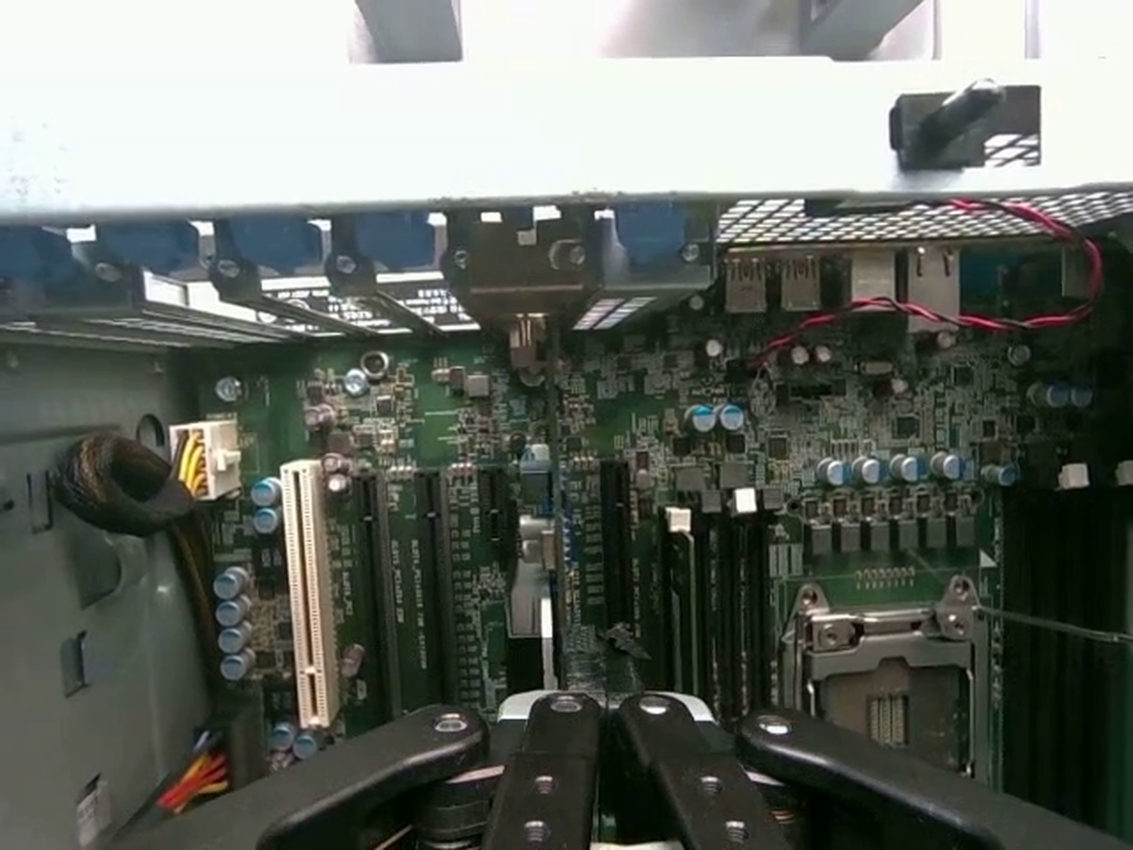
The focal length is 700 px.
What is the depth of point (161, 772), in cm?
20.8
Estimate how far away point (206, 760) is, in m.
0.208
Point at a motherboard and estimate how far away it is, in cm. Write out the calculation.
Pixel: (685, 505)
Endpoints: (212, 536), (1001, 514)
Size in pixels = √((1001 - 212)² + (536 - 514)²) = 789 px
True size ≈ 27.4 cm
Depth = focal length × true size / size in pixels = 700 × 27.4 / 789 = 24.3 cm
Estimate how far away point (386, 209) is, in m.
0.085
